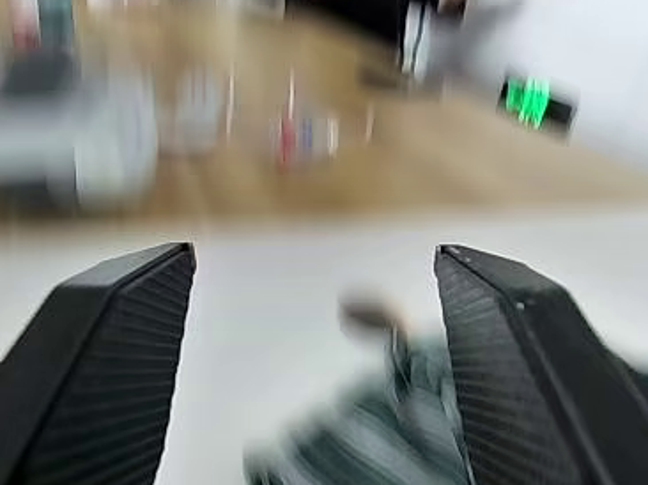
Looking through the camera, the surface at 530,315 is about 6.6 centimeters away.
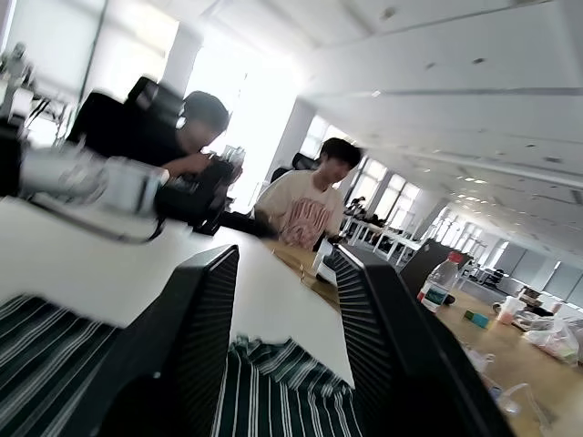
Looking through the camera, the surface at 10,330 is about 24.3 centimeters away.
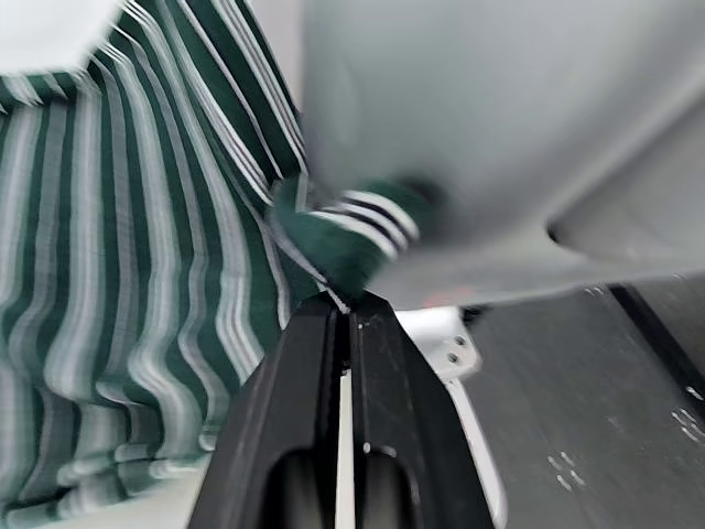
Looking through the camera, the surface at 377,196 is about 8.0 centimeters away.
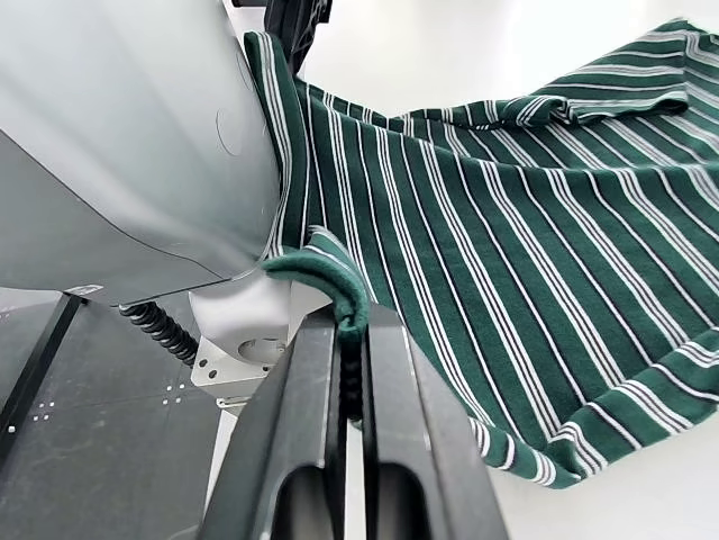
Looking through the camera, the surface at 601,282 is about 19.8 centimeters away.
